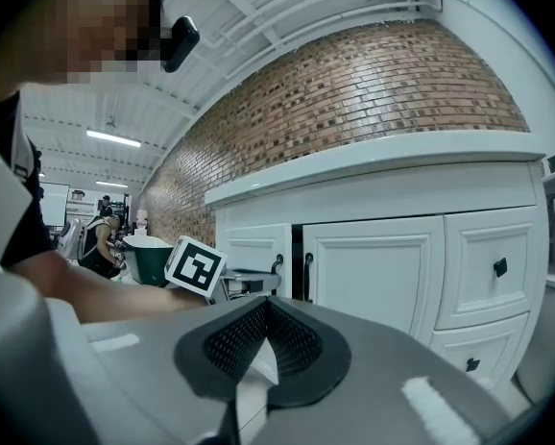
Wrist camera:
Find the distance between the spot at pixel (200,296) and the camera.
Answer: 174 mm
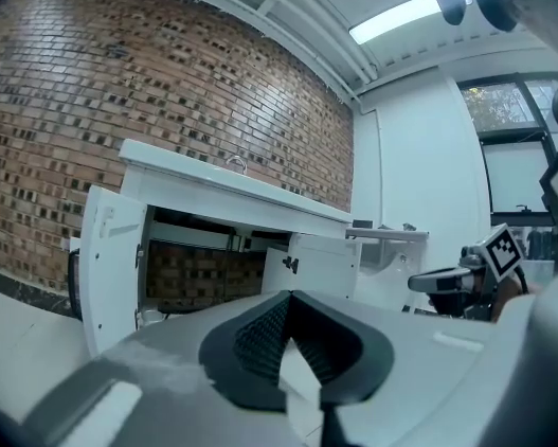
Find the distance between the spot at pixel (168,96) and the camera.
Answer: 661 mm
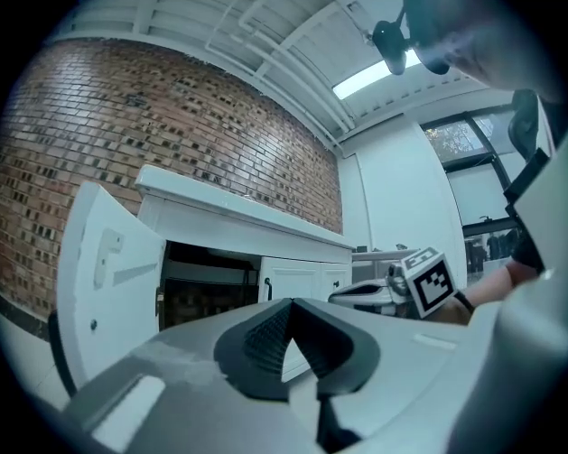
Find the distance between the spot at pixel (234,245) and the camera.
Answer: 361 mm
